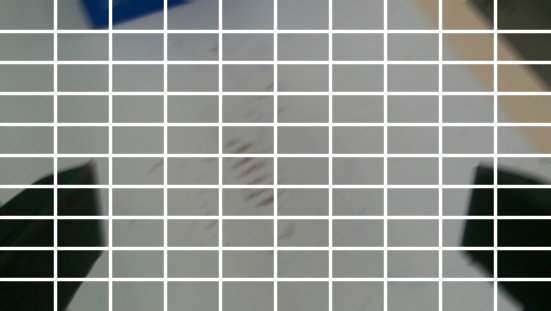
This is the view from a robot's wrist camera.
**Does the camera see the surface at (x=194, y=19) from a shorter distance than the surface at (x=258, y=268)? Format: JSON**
{"value": false}

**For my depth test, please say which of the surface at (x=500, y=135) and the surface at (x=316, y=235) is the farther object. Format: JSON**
{"value": "surface at (x=500, y=135)"}

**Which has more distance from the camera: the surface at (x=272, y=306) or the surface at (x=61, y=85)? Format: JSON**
{"value": "surface at (x=61, y=85)"}

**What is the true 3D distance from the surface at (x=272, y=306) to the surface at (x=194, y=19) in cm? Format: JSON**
{"value_cm": 31.4}

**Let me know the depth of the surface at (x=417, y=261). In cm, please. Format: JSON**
{"value_cm": 33.1}

